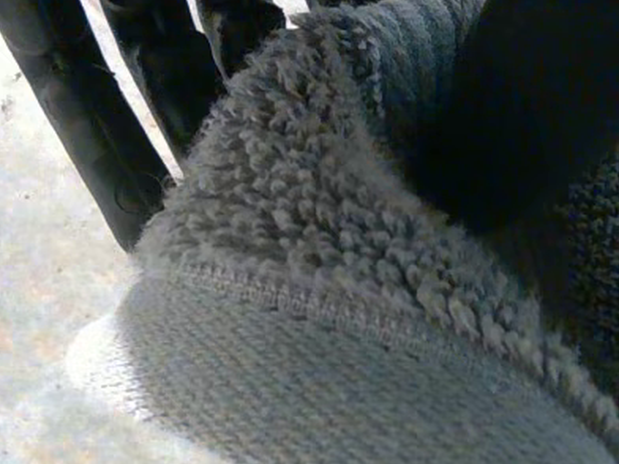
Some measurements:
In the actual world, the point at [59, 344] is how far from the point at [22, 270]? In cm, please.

9.4 centimetres or so.

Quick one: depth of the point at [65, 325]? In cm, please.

Close to 69.8 centimetres.

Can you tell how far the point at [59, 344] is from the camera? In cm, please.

69.4 centimetres, roughly.

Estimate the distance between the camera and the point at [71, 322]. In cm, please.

About 70.0 centimetres from the camera.

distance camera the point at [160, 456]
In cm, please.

68.7 centimetres.

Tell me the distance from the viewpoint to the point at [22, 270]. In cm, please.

About 70.2 centimetres from the camera.

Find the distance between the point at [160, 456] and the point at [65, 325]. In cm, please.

I get 18.2 centimetres.

